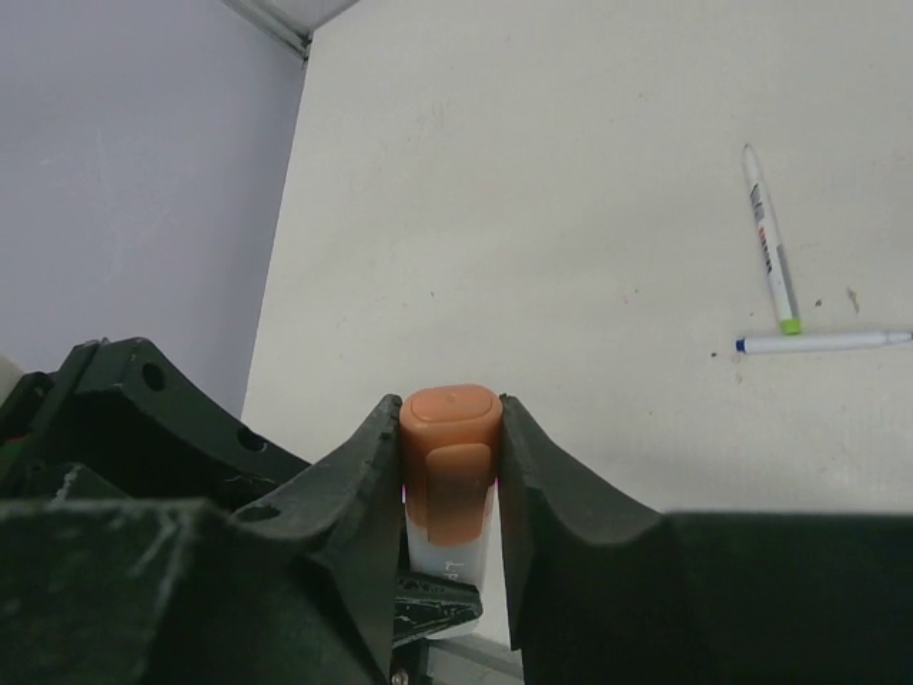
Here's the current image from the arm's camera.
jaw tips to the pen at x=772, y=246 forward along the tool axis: 18 centimeters
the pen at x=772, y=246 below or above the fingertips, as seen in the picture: above
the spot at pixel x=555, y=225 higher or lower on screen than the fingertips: higher
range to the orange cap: 13 centimeters
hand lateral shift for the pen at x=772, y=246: 19 centimeters to the right
